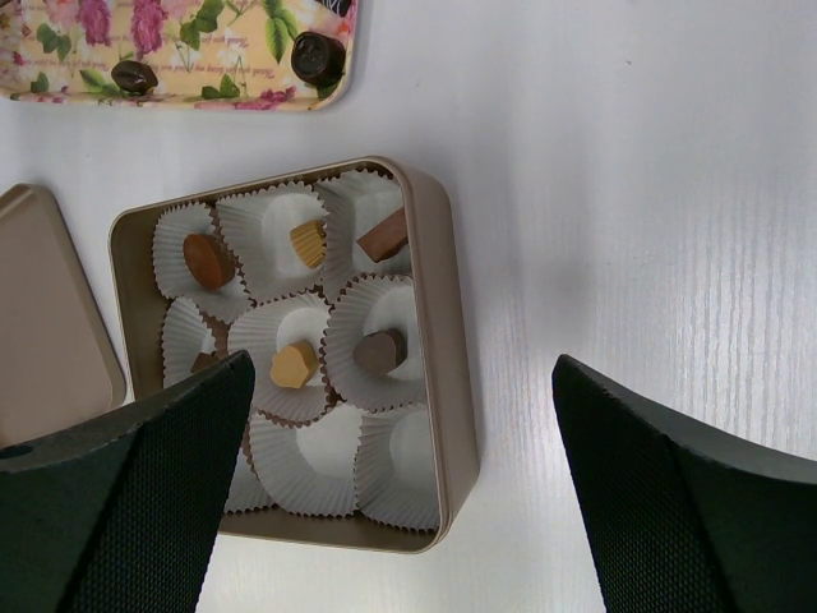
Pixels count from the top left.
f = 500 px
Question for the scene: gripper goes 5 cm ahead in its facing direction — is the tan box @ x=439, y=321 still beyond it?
Yes.
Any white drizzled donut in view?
No.
